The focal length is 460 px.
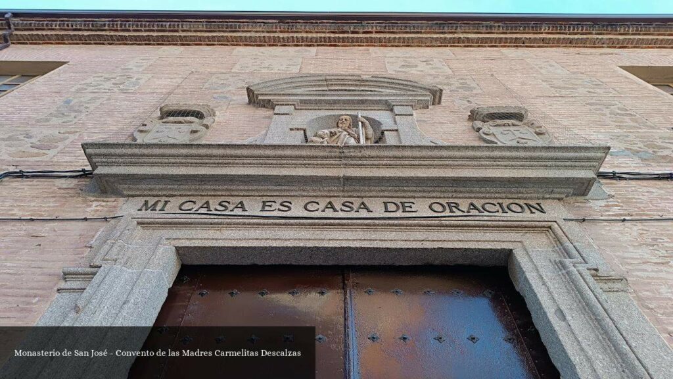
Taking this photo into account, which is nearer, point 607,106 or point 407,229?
point 407,229

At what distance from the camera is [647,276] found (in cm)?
341

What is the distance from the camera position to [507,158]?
420 cm

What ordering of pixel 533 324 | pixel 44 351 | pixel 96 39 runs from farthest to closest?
pixel 96 39 → pixel 533 324 → pixel 44 351

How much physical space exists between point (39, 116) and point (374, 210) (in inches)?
180

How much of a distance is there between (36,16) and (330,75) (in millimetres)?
7033

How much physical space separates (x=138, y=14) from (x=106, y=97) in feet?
13.7

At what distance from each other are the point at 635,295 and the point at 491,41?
687cm

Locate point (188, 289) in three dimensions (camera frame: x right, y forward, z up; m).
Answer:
(-1.17, 3.67, -0.79)

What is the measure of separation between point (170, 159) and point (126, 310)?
1621mm

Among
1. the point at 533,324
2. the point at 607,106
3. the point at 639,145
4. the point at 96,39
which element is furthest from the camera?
the point at 96,39

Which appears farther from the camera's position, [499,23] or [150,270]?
[499,23]

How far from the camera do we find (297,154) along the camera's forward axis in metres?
4.24

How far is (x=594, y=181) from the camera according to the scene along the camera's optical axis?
4.14 m

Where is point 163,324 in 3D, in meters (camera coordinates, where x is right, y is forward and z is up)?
(-1.25, 3.36, -0.98)

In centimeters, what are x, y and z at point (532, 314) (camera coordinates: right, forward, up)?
(138, 327, -88)

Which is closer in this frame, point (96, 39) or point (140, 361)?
point (140, 361)

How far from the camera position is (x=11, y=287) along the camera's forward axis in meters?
3.29

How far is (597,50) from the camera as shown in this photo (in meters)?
8.85

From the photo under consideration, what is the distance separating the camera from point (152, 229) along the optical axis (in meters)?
3.83

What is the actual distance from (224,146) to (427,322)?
2354mm

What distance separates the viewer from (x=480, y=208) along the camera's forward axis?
4.02 meters

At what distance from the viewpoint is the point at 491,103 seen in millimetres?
6188
